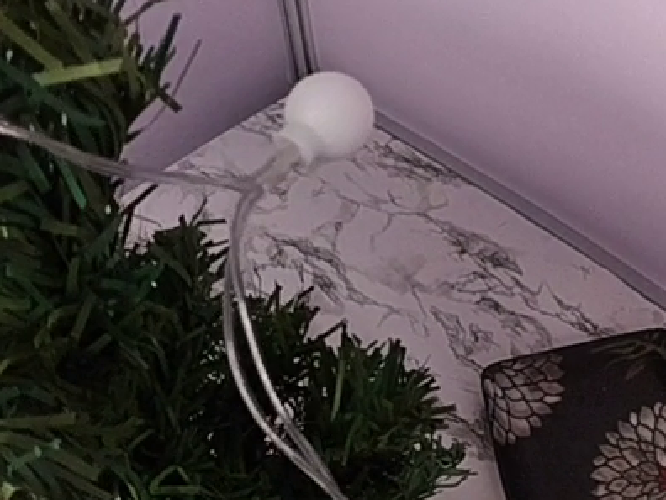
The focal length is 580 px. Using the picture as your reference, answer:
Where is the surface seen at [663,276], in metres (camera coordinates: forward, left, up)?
(0.532, -0.341, -0.027)

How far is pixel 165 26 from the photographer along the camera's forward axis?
2.216ft

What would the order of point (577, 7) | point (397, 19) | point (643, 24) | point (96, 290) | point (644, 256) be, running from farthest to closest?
point (397, 19) → point (644, 256) → point (577, 7) → point (643, 24) → point (96, 290)

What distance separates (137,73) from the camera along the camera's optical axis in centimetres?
8.4

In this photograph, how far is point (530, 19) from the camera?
494mm

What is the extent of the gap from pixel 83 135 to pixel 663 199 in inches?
21.11

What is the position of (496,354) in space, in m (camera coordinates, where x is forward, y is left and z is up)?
(0.505, -0.148, -0.094)

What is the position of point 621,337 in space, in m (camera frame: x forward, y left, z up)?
(0.468, -0.256, -0.077)

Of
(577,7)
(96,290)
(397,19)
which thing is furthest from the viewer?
(397,19)

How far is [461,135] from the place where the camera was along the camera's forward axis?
2.236 ft

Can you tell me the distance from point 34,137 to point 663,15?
18.25 inches

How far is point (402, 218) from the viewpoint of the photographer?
2.068ft

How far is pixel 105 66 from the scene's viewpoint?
3.01 inches

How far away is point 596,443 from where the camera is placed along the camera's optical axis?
16.77 inches

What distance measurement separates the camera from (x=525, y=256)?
57.5 cm

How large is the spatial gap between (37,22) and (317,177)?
0.626 metres

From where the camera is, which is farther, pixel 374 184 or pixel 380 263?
pixel 374 184

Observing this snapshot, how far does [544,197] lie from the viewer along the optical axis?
0.623 meters

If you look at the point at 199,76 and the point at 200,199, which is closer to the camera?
the point at 200,199

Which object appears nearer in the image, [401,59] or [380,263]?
[380,263]

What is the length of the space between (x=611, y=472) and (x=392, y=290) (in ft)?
0.884

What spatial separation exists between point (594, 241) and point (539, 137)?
128 mm

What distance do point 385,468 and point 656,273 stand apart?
49.7 cm
